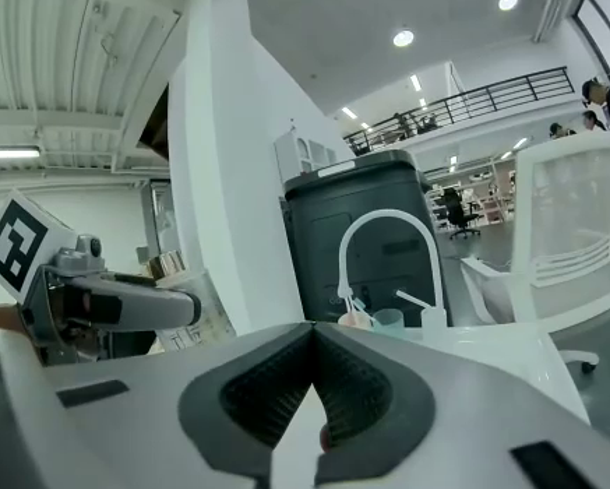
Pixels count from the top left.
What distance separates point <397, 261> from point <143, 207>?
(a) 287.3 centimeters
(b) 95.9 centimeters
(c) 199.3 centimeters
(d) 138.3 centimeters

a

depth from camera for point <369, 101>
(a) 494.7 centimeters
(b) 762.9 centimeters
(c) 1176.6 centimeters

a

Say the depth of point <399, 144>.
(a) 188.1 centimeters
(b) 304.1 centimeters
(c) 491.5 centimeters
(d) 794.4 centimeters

c

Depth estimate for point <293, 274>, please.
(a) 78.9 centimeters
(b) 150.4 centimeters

a

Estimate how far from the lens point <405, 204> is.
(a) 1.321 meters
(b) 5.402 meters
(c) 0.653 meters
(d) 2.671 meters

c

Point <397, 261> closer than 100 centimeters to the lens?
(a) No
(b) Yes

b

